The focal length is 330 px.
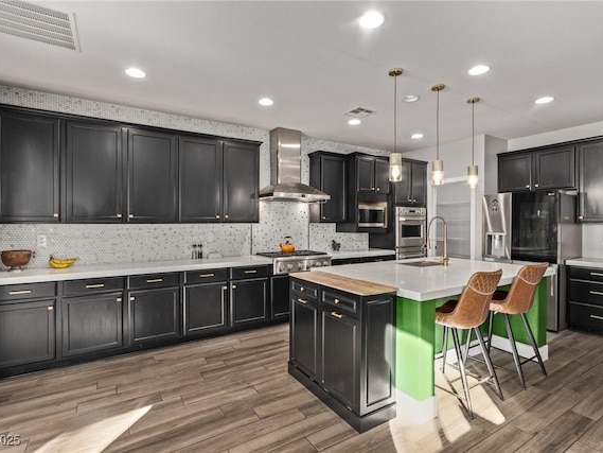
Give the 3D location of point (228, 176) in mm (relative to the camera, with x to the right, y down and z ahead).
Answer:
(-1000, -680, 4522)

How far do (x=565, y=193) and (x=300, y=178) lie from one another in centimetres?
363

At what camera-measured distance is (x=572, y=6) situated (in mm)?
2142

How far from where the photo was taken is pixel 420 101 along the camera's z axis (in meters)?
3.83

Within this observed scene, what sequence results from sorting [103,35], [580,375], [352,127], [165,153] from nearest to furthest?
[103,35], [580,375], [165,153], [352,127]

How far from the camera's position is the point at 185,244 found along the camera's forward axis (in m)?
4.50

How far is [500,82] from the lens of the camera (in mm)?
3305

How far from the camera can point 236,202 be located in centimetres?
460

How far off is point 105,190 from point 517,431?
14.2 ft

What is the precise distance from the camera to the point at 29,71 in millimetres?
3086

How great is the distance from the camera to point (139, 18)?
228cm

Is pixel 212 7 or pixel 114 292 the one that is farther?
pixel 114 292

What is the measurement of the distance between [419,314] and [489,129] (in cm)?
398

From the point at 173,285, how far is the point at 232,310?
81 centimetres

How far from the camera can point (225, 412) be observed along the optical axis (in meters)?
2.49

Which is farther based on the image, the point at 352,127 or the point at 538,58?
the point at 352,127

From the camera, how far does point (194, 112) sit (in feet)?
14.1

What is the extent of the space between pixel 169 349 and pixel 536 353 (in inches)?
147

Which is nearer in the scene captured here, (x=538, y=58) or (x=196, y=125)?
(x=538, y=58)

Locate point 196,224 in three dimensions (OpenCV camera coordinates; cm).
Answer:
(-144, -3, 454)

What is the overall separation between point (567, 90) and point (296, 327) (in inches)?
147

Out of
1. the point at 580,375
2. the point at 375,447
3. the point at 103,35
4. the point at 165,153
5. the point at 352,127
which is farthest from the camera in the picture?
the point at 352,127

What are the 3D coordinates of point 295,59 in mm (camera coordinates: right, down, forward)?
(-57, -1435, 2863)
